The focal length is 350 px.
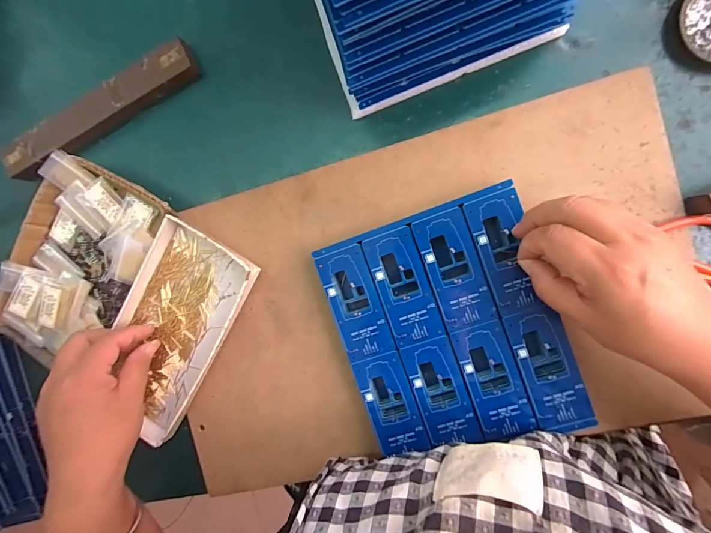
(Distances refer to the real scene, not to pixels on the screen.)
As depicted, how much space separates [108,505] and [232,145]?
301mm

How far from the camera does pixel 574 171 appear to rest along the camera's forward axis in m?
0.270

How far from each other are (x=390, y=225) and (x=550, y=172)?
130 millimetres

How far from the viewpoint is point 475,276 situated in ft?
0.881

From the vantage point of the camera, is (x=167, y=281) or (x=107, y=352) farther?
(x=167, y=281)

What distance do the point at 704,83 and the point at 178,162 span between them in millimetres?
427

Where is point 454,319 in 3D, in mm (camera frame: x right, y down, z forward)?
(76, 41, 272)

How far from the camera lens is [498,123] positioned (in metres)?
0.276

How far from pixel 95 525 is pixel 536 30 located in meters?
0.471

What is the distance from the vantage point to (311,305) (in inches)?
12.18

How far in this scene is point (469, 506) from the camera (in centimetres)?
19.0

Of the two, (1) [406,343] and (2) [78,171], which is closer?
(1) [406,343]

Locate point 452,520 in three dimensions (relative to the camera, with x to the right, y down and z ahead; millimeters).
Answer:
(51, 134, 186)

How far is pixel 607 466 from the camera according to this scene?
0.839 feet

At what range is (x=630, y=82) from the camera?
0.260m

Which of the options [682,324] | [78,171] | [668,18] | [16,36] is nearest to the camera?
[682,324]

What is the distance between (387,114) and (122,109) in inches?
9.39

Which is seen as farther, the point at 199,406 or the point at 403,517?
the point at 199,406

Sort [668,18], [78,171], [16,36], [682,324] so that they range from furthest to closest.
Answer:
[16,36] > [78,171] > [668,18] > [682,324]

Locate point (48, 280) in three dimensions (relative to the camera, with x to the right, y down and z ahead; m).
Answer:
(-0.282, 0.013, 0.324)

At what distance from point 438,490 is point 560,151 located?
252 millimetres

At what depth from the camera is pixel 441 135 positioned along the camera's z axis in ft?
0.928

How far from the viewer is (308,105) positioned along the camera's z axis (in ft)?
1.031
